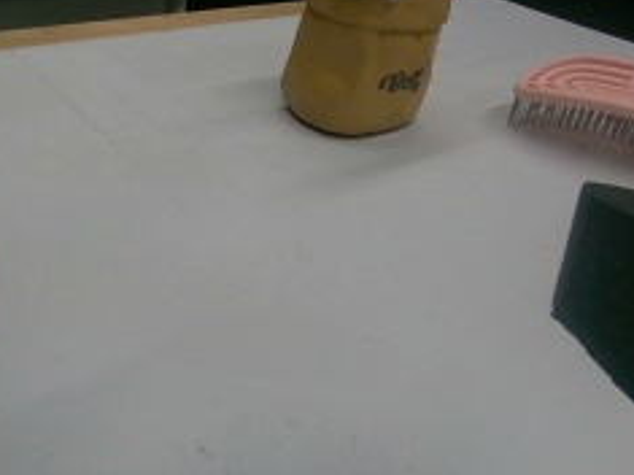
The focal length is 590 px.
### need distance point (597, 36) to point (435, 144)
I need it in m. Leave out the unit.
0.374

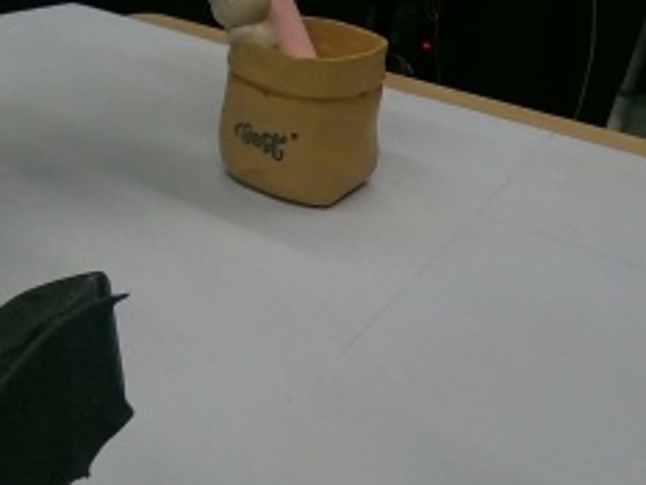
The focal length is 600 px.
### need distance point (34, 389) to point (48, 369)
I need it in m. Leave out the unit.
0.003

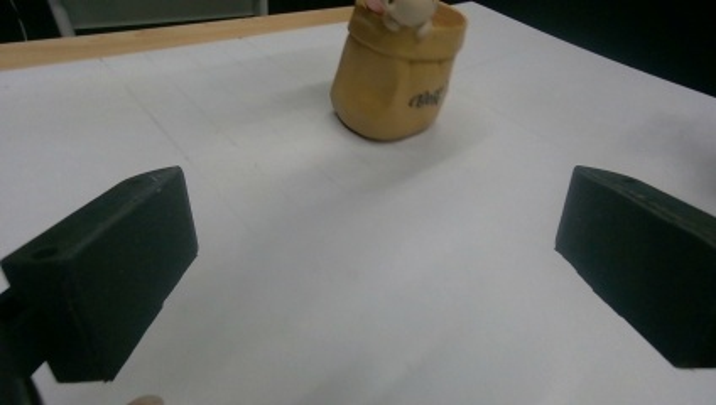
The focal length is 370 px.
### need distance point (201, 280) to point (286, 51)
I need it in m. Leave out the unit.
0.263

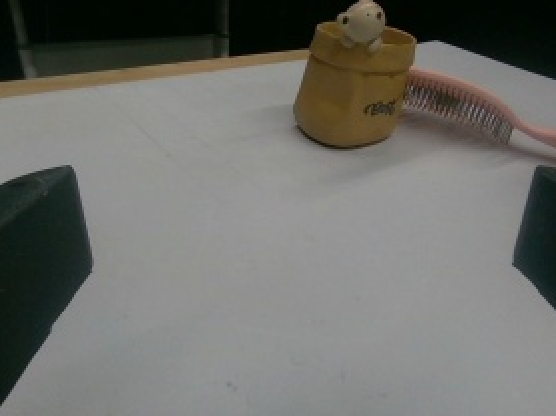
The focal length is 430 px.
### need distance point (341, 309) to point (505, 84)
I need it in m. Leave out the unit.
0.456

